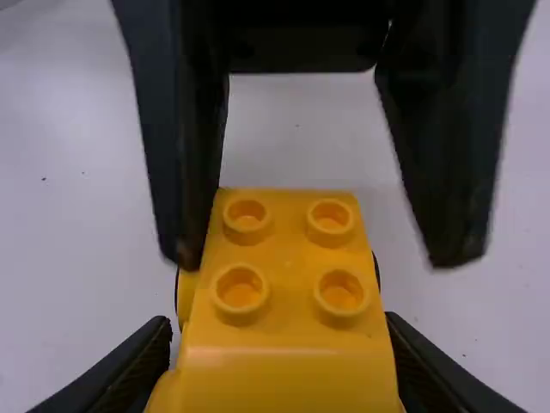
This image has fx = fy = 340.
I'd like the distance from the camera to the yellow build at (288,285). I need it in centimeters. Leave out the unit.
6.1
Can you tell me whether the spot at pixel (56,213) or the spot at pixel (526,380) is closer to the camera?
spot at pixel (526,380)
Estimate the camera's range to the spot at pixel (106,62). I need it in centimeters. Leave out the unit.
23.6
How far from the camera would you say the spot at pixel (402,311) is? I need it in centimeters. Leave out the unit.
11.9
